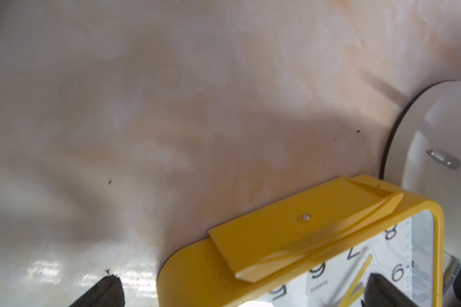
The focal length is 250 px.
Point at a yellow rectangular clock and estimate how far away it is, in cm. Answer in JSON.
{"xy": [262, 290], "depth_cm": 9.3}
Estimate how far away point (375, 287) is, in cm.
8.5
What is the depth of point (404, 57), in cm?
15.4
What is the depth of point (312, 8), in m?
0.126
